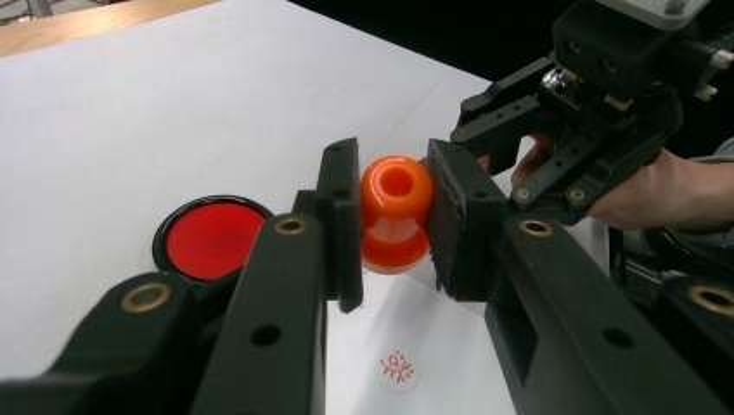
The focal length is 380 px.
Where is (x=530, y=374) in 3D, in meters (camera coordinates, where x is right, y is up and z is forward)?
(0.028, -0.028, 0.064)

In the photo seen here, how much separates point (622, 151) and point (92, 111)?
340mm

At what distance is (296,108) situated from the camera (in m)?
0.339

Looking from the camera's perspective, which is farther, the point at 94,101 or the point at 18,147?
the point at 94,101

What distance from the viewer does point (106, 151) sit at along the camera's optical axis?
0.254 metres

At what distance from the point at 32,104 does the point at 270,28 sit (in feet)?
0.864

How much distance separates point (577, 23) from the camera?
154mm

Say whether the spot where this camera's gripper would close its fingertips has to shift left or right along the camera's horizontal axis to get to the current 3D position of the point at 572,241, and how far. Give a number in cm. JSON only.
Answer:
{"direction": "right", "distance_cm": 3.5}

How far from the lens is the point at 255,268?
0.064m

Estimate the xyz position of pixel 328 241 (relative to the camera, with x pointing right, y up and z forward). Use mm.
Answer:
(-9, -7, 82)

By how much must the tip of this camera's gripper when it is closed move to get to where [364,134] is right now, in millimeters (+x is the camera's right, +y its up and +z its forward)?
(-7, 61, 226)

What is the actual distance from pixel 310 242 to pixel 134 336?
31mm

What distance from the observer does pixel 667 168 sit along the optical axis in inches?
7.76

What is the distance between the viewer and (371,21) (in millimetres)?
626

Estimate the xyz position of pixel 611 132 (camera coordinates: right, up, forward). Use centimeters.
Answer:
(10.9, 3.4, 16.6)

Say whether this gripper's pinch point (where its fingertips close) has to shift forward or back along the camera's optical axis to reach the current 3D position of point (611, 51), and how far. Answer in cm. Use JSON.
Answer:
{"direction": "forward", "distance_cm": 3.7}

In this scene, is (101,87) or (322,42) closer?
(101,87)

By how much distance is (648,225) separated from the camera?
0.726 feet

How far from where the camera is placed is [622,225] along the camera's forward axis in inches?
9.10

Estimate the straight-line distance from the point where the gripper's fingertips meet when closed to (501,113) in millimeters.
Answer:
116

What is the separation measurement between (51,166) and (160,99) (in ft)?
0.328

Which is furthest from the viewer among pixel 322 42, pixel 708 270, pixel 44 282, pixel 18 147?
pixel 708 270

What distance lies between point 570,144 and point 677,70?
0.046 meters

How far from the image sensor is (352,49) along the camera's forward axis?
1.501 feet

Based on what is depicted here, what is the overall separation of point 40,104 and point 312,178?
0.206 m

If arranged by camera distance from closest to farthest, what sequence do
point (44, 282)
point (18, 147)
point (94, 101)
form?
point (44, 282) < point (18, 147) < point (94, 101)

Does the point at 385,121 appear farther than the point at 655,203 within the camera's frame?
Yes
